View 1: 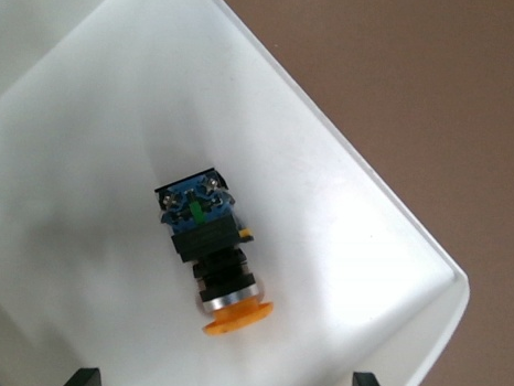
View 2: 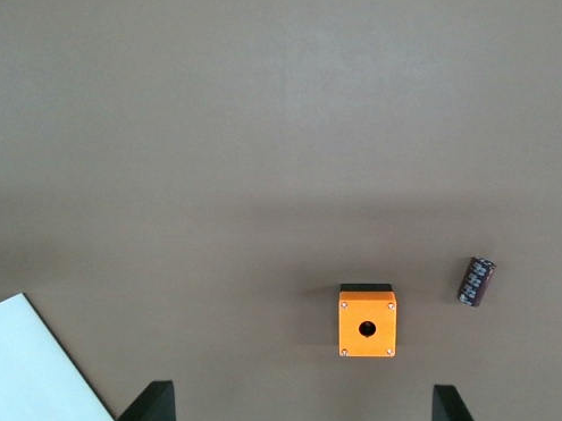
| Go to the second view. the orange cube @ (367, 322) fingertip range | 16 inches |
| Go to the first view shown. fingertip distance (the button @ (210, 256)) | 3 inches |
